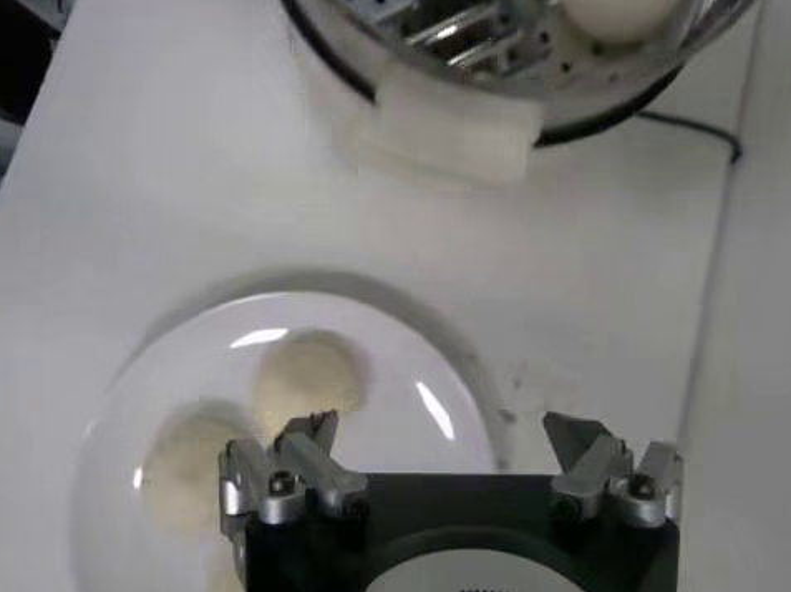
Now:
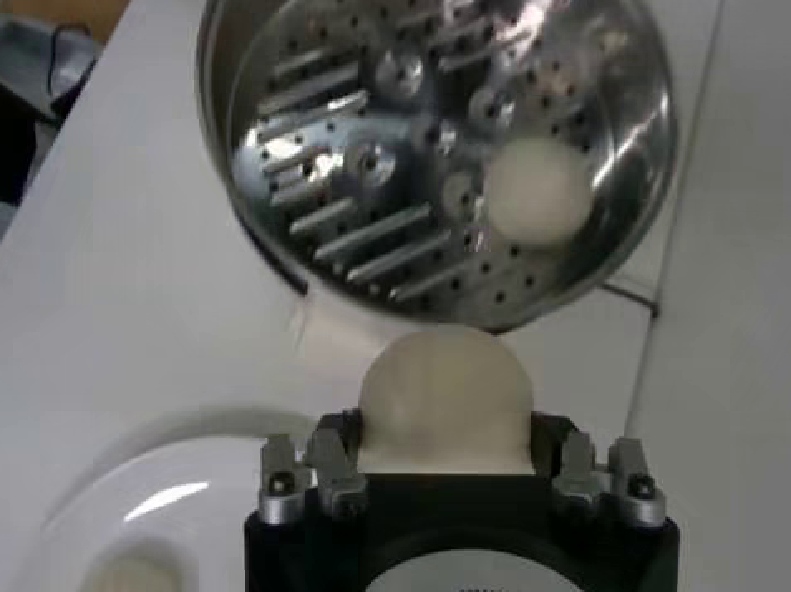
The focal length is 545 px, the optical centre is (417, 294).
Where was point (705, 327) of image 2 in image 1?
[789, 167]
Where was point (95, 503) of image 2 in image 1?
[160, 363]
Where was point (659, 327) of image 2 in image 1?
[741, 170]
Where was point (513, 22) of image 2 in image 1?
out of view
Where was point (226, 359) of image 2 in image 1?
[279, 217]
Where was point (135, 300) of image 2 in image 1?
[178, 161]
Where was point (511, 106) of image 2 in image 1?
out of view
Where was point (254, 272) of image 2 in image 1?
[301, 126]
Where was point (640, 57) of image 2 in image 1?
out of view
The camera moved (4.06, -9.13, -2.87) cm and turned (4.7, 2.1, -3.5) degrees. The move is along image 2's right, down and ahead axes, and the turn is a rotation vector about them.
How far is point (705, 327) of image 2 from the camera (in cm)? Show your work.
Match in image 1: (789, 167)
Lens distortion: small
With the camera's turn undone = (789, 167) rotated by (-4.7, -2.1, 3.5) degrees = (761, 237)
Disparity in y = 237 − 327 = -90 px
Pixels from centre = 237 − 294 = -57 px
Depth = (focal length × move down − pixels from centre × move ahead) / disparity = (545 × (-9.13) − (-57) × (-2.87)) / (-90) = (-4975.85 − 163.59) / (-90) = -5139.44 / (-90) = 57.1 cm
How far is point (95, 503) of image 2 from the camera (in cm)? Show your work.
Match in image 1: (160, 363)
Lens distortion: small
With the camera's turn undone = (160, 363) rotated by (-4.7, -2.1, 3.5) degrees = (126, 394)
Disparity in y = 394 − 503 = -109 px
Pixels from centre = 394 − 294 = 100 px
Depth = (focal length × move down − pixels from centre × move ahead) / disparity = (545 × (-9.13) − 100 × (-2.87)) / (-109) = (-4975.85 − (-287)) / (-109) = -4688.85 / (-109) = 43.0 cm
